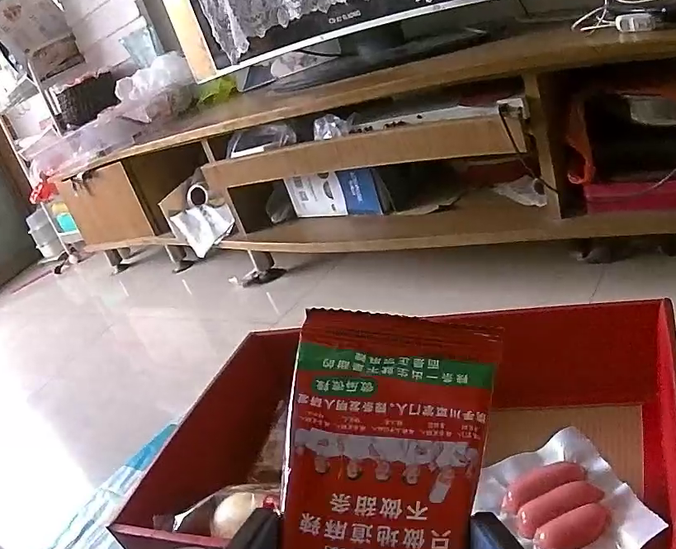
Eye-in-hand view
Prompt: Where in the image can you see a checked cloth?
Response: I can't find the checked cloth in this picture.

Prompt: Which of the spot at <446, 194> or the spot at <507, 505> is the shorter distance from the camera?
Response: The spot at <507, 505>

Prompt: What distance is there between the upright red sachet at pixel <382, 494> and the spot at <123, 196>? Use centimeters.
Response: 166.5 cm

